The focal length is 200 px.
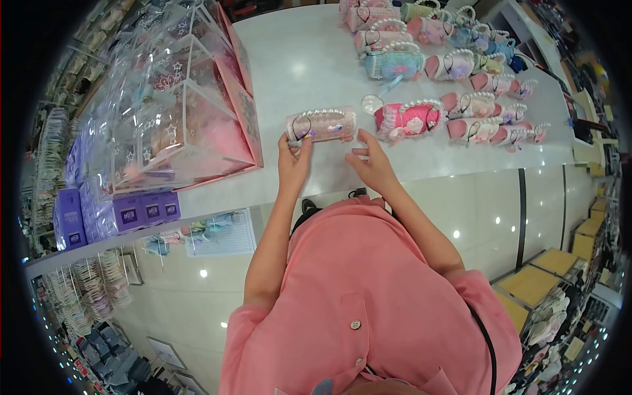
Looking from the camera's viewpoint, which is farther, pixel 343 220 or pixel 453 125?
pixel 453 125

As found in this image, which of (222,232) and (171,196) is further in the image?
(222,232)

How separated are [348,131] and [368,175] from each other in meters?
0.12

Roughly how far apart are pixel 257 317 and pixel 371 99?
568 mm

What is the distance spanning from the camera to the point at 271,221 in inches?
15.94

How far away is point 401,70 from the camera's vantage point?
0.40 meters

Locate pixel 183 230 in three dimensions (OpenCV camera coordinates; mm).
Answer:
(-696, 94, 788)

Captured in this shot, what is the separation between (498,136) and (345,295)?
0.69 metres

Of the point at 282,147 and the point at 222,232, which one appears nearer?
the point at 282,147

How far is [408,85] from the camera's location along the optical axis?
47.4 cm

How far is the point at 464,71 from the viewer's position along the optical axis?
386 mm

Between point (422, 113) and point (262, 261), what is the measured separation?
45.9 cm

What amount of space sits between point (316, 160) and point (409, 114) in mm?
250

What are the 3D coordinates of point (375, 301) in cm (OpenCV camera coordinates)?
(5.5, 10.4, 21.2)

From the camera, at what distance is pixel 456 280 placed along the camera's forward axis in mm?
277

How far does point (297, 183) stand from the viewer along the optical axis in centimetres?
40.5

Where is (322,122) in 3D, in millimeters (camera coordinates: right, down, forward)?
(-10, -182, 388)

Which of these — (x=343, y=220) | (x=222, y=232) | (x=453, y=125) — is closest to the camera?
(x=343, y=220)

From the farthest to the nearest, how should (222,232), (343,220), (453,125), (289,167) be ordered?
1. (222,232)
2. (453,125)
3. (289,167)
4. (343,220)

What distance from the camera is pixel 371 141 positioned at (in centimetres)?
39.5

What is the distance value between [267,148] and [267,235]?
0.23 meters

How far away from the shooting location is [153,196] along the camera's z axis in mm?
376

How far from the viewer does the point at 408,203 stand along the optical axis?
0.37 meters
